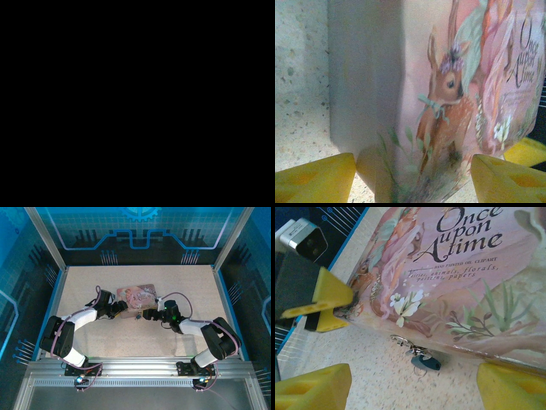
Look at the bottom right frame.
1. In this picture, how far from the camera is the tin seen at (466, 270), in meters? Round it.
Roughly 0.11 m from the viewpoint.
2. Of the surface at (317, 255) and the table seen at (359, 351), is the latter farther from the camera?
yes
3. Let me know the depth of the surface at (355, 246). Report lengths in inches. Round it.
Around 21 in.
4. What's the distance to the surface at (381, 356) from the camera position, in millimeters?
Maybe 245 mm.
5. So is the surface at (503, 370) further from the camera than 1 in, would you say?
yes
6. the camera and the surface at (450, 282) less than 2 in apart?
no
